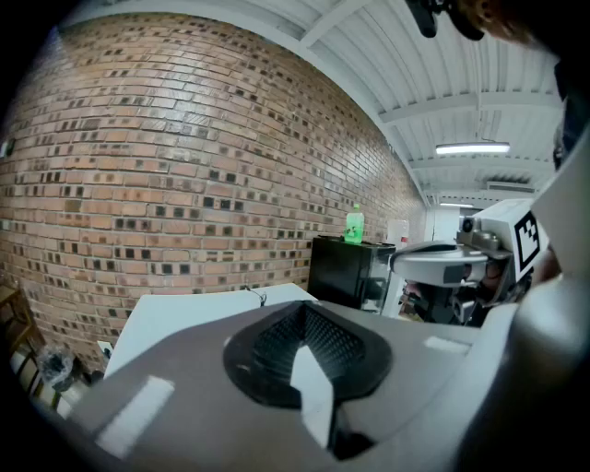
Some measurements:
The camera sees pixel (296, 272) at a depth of 87 cm.
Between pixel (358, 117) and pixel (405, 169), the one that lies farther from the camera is pixel (405, 169).
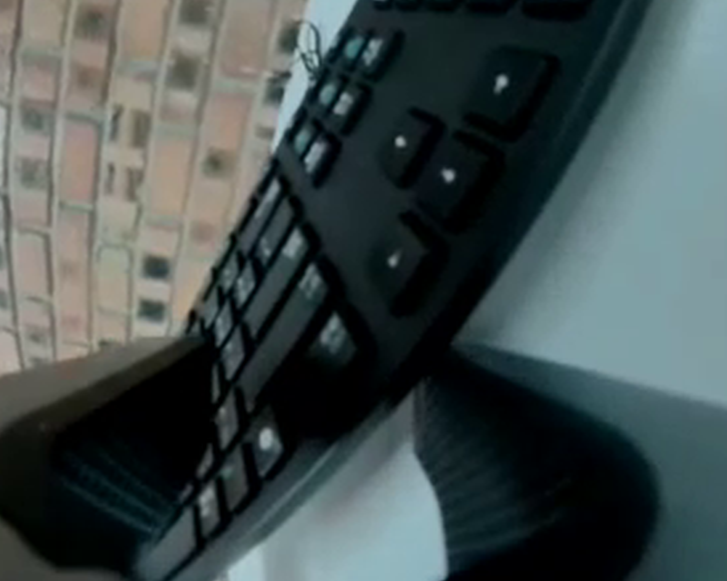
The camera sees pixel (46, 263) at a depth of 47 cm.
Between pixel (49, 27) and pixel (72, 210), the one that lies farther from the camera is pixel (72, 210).
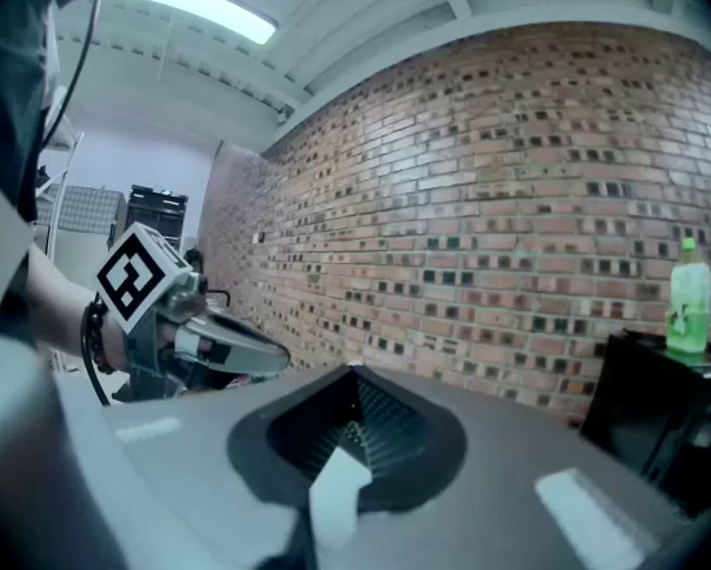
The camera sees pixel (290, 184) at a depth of 140 cm.
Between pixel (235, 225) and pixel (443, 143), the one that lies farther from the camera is pixel (235, 225).
